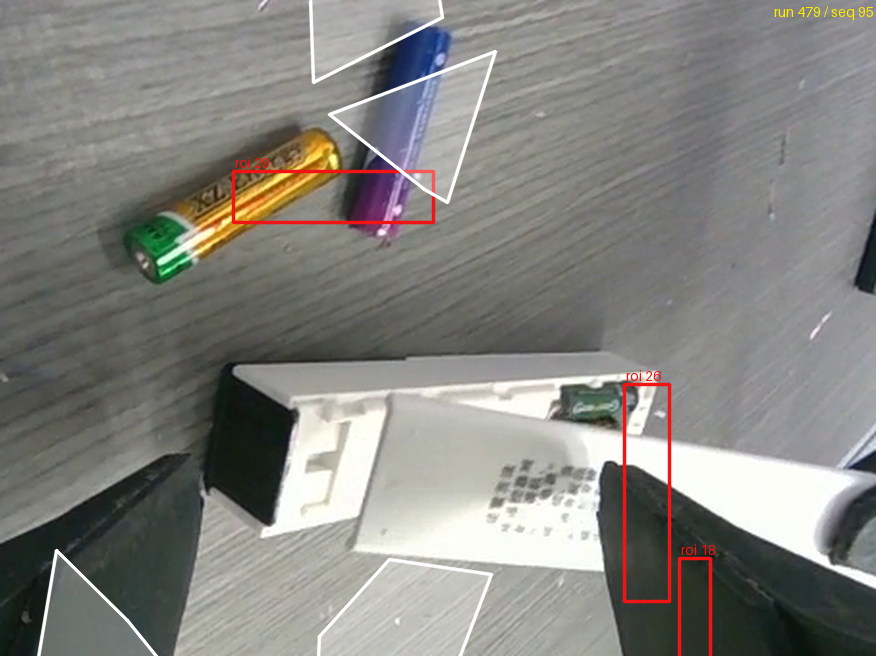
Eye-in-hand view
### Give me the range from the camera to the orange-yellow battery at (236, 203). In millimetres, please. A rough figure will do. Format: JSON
{"result_mm": 145}

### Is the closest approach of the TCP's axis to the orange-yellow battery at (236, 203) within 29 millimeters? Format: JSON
{"result": false}

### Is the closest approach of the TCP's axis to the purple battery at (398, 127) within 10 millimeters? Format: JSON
{"result": false}

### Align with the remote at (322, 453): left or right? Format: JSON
{"result": "left"}

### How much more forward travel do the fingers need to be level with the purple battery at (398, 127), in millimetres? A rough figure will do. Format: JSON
{"result_mm": 63}

